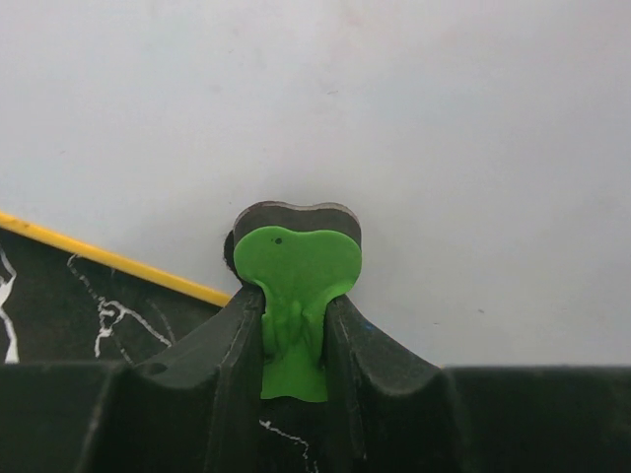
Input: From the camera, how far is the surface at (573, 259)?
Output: 8.0 in
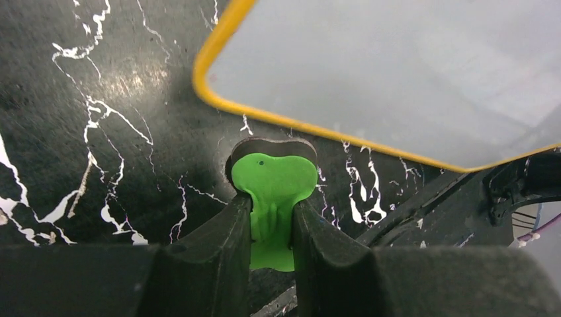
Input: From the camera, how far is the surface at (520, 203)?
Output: 15.2 in
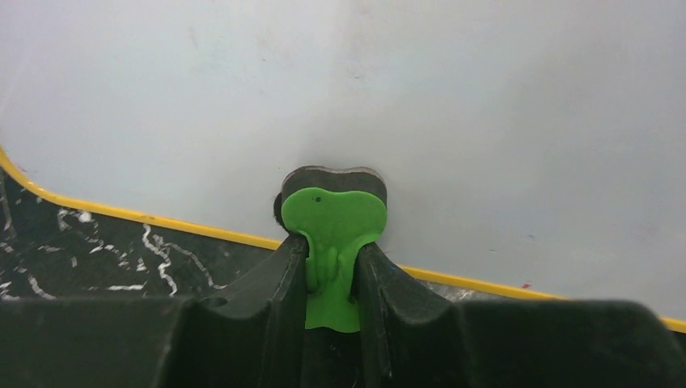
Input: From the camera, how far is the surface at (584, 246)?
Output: 6.0 in
